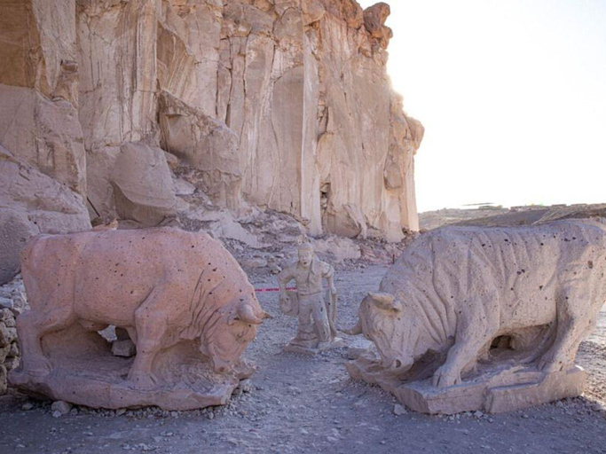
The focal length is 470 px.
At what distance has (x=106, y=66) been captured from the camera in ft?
37.3

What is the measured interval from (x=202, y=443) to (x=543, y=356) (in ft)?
10.2

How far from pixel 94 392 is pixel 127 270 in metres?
1.03

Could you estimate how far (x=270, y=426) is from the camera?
12.7ft

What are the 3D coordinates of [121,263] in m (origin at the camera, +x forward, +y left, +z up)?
(4.06, 1.56, -0.32)

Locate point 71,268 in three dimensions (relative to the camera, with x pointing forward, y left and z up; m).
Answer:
(4.09, 2.01, -0.36)

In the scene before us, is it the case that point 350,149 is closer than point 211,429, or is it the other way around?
point 211,429

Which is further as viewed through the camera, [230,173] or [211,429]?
[230,173]

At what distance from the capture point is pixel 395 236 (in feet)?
80.4

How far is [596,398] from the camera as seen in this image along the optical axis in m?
4.28

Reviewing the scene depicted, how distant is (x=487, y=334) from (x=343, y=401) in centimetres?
149

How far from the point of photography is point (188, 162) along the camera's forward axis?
1392 centimetres

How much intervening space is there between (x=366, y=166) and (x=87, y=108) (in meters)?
14.3

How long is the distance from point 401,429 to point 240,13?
16598 millimetres

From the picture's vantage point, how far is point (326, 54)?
69.2 feet

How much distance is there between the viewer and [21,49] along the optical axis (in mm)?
7087

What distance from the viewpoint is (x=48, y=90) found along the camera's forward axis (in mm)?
7604

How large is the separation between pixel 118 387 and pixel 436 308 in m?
2.83

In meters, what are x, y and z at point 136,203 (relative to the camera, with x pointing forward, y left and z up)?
(11.53, 4.10, 0.58)

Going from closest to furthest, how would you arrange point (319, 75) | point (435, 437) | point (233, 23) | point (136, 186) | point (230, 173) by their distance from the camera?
point (435, 437), point (136, 186), point (230, 173), point (233, 23), point (319, 75)

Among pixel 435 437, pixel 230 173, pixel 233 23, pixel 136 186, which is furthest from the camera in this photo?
pixel 233 23

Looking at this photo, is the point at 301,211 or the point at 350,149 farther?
the point at 350,149

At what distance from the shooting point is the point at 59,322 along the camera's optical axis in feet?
13.3
